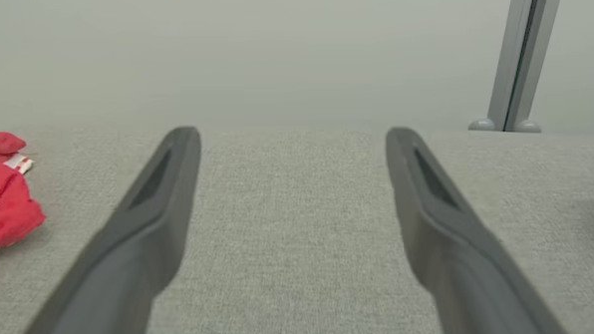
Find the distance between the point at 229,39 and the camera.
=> 707 mm
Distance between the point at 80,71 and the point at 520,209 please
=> 665 mm
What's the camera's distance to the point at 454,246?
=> 76 mm
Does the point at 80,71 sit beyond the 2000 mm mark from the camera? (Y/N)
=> N
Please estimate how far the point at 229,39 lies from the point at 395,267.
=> 510 mm
